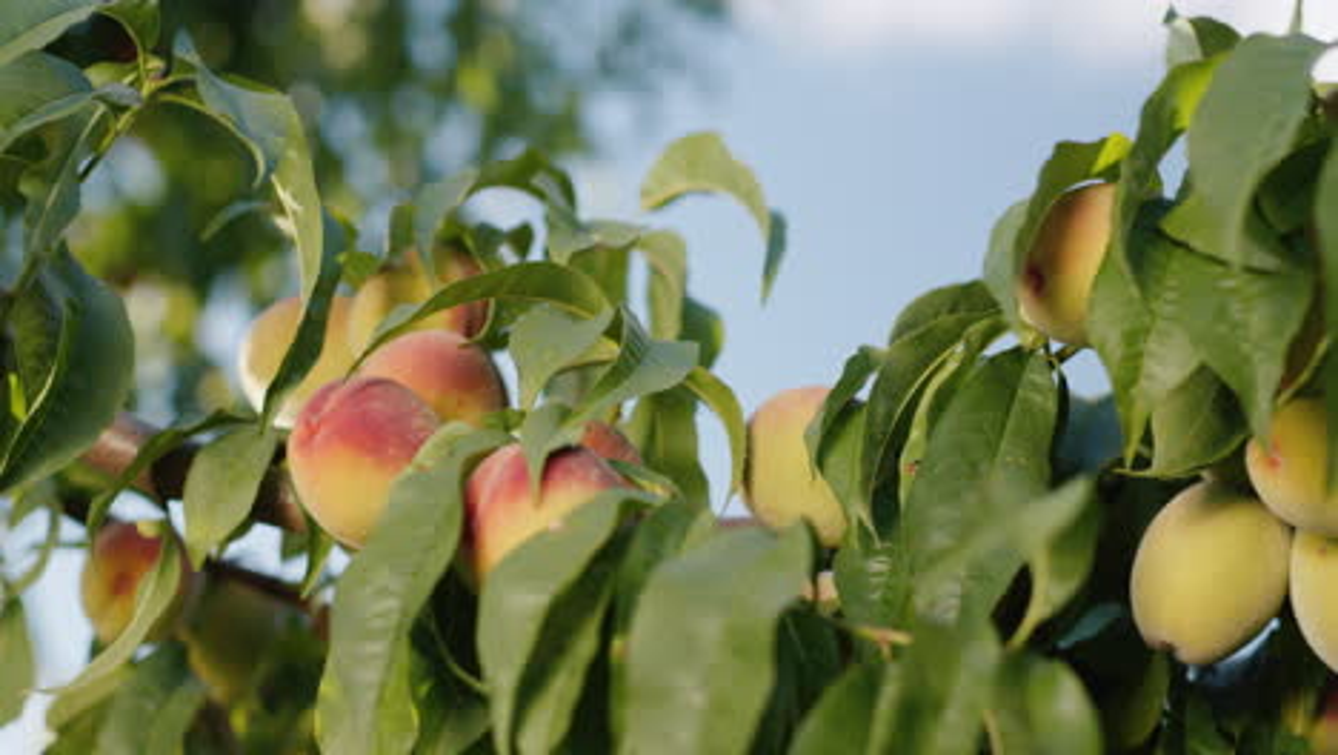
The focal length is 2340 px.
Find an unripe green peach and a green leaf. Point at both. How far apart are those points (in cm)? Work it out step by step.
Unripe green peach: pixel (1207, 573), depth ≈ 82.8 cm
Green leaf: pixel (979, 484), depth ≈ 82.9 cm
Offset across the image ≈ 8.7 cm
Depth offset = 82.9 − 82.8 = 0.1 cm
Distance = √(offset across the image² + depth offset²) = √(8.7² + 0.1²) = 8.7 cm
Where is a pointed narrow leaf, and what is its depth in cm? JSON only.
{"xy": [1247, 127], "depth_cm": 71.6}
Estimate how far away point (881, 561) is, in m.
0.873
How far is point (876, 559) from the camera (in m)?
0.874
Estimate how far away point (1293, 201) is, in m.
0.748
